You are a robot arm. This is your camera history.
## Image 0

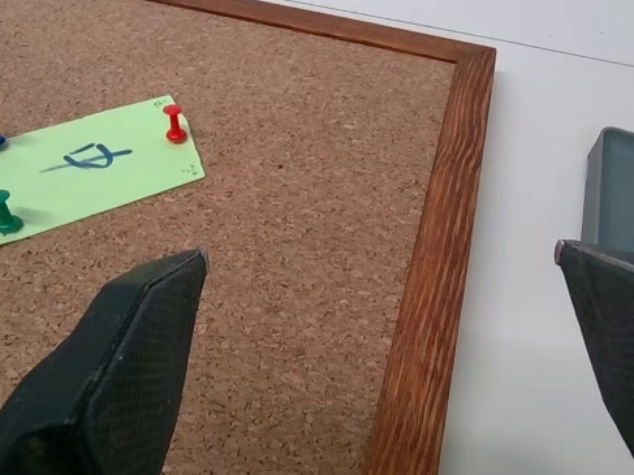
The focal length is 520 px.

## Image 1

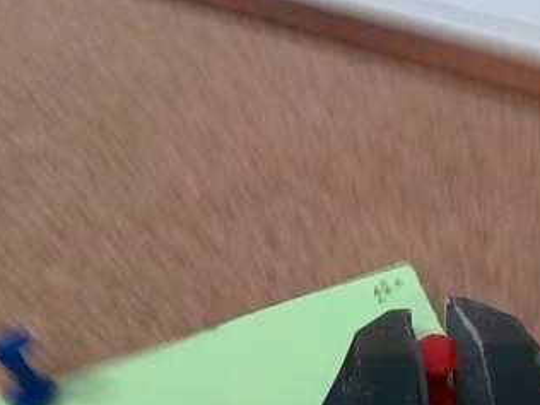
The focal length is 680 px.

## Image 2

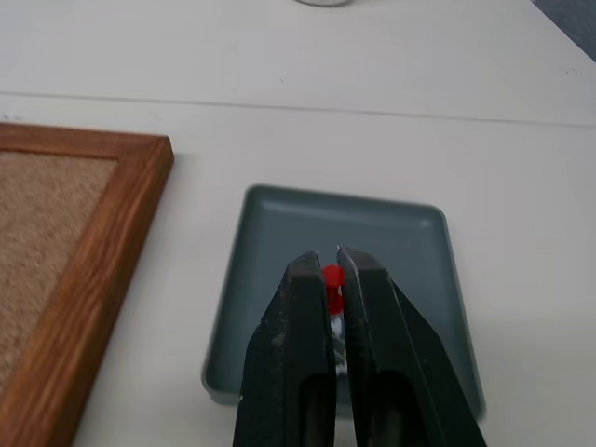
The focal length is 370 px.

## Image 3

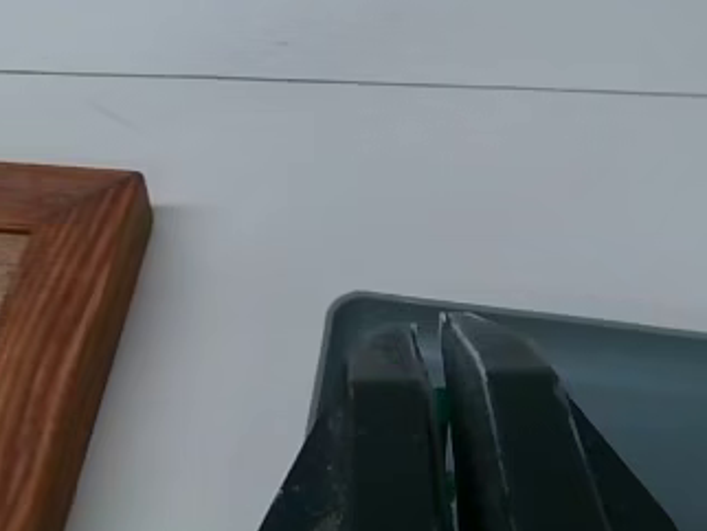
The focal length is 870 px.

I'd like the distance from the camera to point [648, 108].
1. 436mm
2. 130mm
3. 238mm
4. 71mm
3
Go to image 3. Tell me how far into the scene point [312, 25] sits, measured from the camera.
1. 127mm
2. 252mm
2
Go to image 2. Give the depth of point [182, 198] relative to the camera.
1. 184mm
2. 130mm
1
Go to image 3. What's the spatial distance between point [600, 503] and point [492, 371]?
17mm
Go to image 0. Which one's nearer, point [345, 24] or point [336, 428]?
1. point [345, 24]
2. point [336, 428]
2
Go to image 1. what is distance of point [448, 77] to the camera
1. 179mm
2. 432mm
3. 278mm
1
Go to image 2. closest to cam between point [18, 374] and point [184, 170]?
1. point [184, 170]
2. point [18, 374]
2
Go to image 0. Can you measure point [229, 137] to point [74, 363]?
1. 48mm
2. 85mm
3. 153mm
3
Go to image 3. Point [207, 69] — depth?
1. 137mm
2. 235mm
2
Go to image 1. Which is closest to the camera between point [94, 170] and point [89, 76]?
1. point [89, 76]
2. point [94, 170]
2
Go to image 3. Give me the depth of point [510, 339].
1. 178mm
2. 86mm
2
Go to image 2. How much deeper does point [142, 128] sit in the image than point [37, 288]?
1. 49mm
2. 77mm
2
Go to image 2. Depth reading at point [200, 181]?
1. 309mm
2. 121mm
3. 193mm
3
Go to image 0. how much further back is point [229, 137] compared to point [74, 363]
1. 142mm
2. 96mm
1
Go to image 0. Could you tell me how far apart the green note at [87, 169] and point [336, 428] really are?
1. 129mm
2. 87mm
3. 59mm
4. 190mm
1
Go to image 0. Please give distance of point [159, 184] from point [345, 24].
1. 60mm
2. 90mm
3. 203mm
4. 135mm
4
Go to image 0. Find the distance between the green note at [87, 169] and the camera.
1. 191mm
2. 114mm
1
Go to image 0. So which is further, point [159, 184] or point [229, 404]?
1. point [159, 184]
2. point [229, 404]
1
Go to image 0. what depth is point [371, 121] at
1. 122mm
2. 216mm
2
